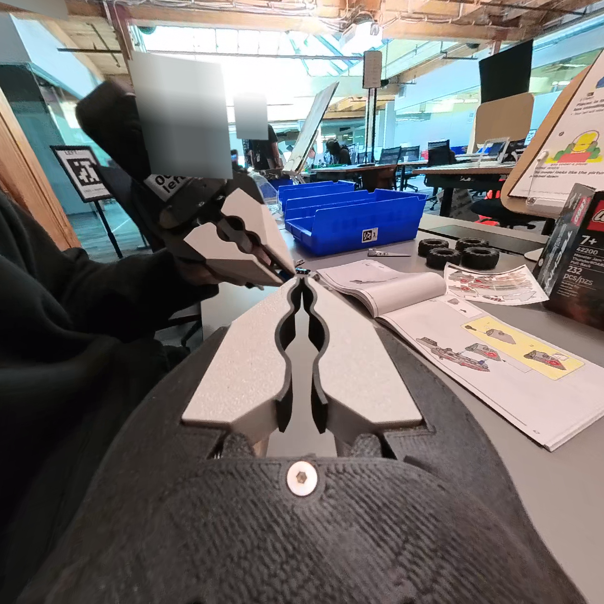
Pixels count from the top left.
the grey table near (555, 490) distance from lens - 156mm
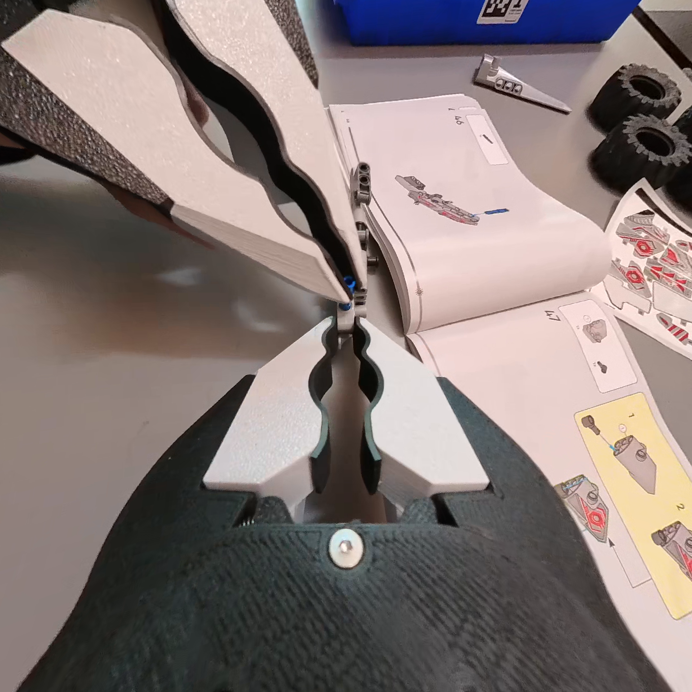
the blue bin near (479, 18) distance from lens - 250mm
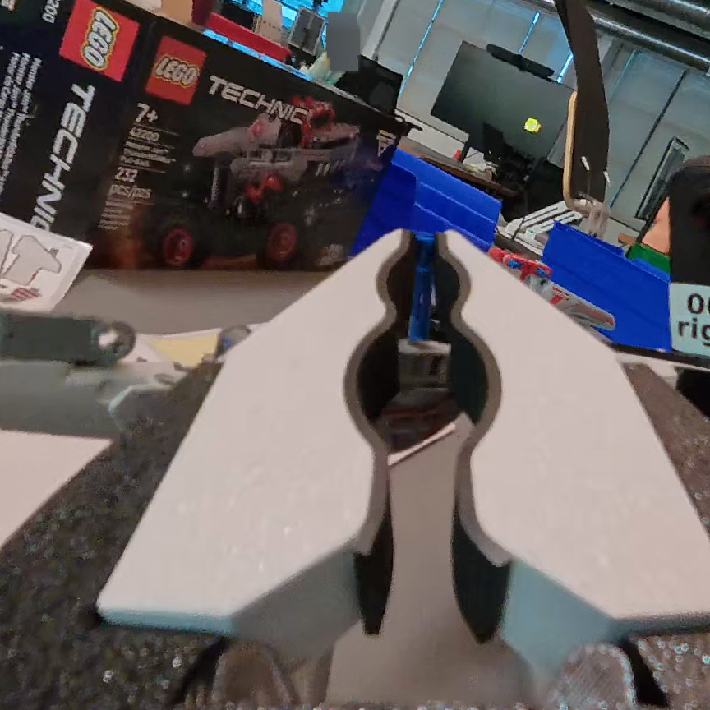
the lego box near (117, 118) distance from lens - 344mm
